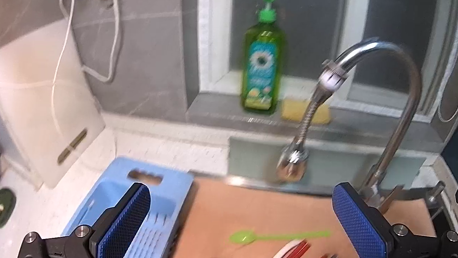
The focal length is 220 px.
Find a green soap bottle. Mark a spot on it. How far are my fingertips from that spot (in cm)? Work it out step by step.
Where the fingertips would meet: at (242, 177), depth: about 13.1 cm
Green soap bottle: at (262, 67), depth: about 45.8 cm
Forward = object depth - fingertip depth = 45.8 - 13.1 = 32.7 cm
Right of the fingertips: about 4.2 cm
Down from the fingertips: about -15.2 cm
Distance = sqrt(forward^2 + right^2 + down^2) = sqrt(32.7^2 + 4.2^2 + (-15.2)^2) = 36.3 cm
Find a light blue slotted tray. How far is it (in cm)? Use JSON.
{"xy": [161, 215], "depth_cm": 35.7}
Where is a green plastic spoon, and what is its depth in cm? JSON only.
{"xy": [274, 237], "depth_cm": 32.3}
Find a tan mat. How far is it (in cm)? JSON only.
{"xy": [207, 239], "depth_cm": 31.9}
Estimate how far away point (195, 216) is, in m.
0.357
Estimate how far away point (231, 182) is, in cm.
45.8
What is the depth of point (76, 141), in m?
0.463
